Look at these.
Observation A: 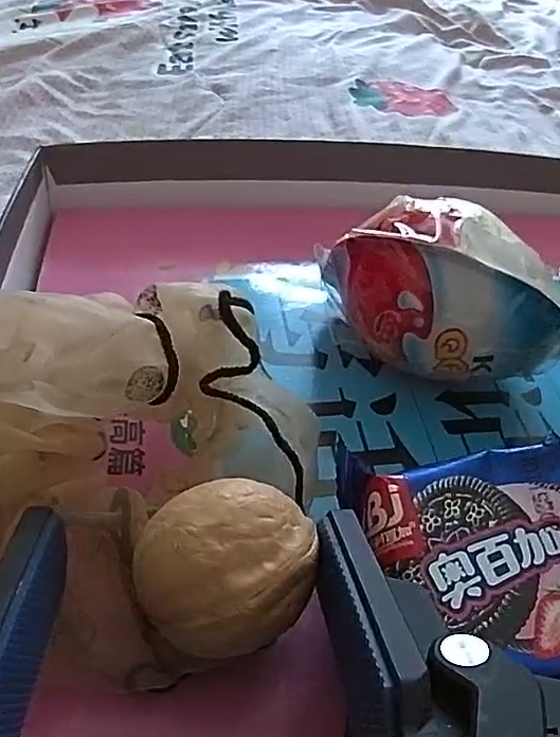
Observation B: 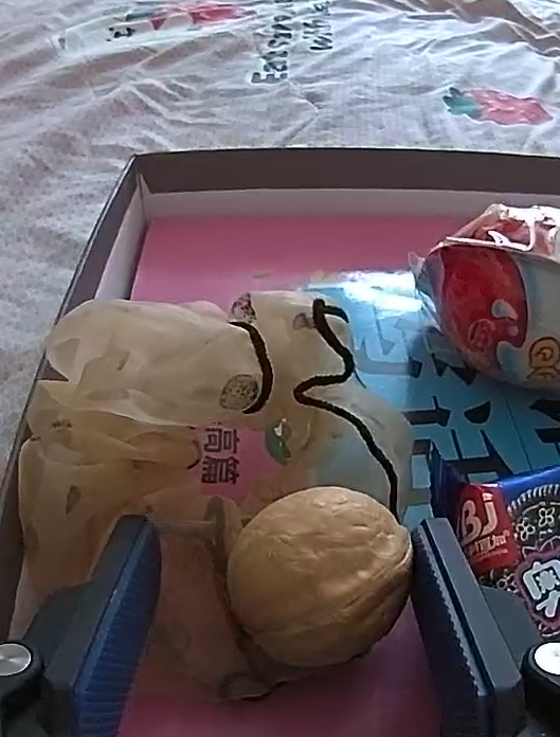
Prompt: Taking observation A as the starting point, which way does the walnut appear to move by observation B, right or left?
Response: right

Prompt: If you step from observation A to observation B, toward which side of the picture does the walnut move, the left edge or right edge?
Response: right edge

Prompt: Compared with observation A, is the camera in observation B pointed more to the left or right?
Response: left

